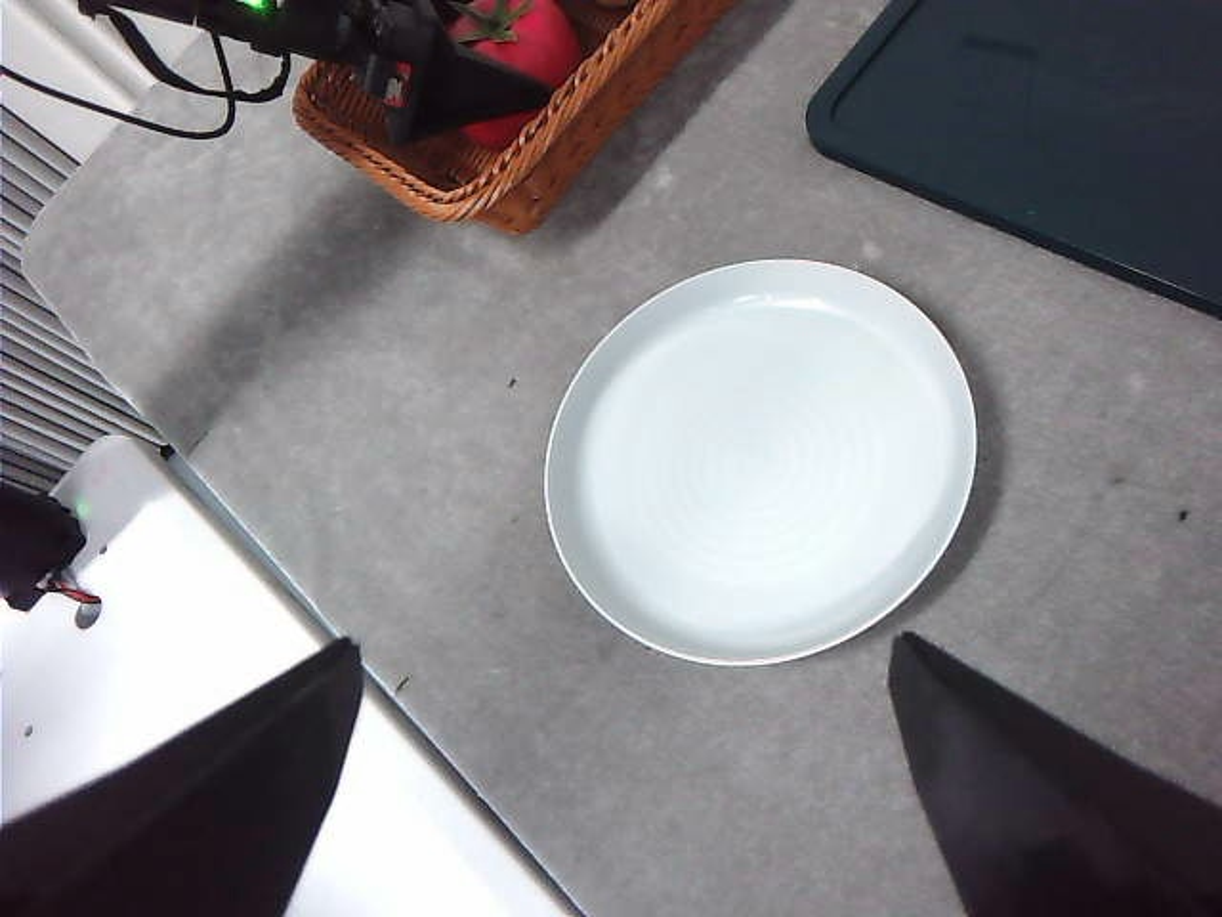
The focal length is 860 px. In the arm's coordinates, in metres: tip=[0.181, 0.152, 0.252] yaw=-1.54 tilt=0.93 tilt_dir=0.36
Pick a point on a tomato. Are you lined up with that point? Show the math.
Tomato: at (527, 37)
Where the gripper would land if it went straight down: (877, 820)
Gap right in the picture ≈ -0.113 m
Gap up in the picture ≈ 0.365 m
Picture right, in the arm's axes = (cos(yaw), sin(yaw)) = (cos(-1.54), sin(-1.54)) = (0.031, -1.000)
Picture up, in the arm's axes = (-sin(yaw), cos(yaw)) = (1.000, 0.031)
Move = gap right * picture right + gap up * picture up = -0.113 * (0.031, -1.000) + 0.365 * (1.000, 0.031) = (0.361, 0.124) m
New position = tip + move = (0.181, 0.152) + (0.361, 0.124) = (0.542, 0.276) m
Length of the move = sqrt(0.361^2 + 0.124^2) = 0.382 m
Lined up (within 0.02 m)? 0.382 >= 0.02, so no
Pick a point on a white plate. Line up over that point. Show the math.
White plate: at (760, 449)
Where the gripper would land if it went straight down: (877, 820)
Gap right in the picture ≈ -0.027 m
Gap up in the picture ≈ 0.149 m
Picture right, in the arm's axes = (cos(yaw), sin(yaw)) = (cos(-1.54), sin(-1.54)) = (0.031, -1.000)
Picture up, in the arm's axes = (-sin(yaw), cos(yaw)) = (1.000, 0.031)
Move = gap right * picture right + gap up * picture up = -0.027 * (0.031, -1.000) + 0.149 * (1.000, 0.031) = (0.148, 0.032) m
New position = tip + move = (0.181, 0.152) + (0.148, 0.032) = (0.329, 0.184) m
Length of the move = sqrt(0.148^2 + 0.032^2) = 0.151 m
Already lined up (within 0.02 m)? 0.151 >= 0.02, so no
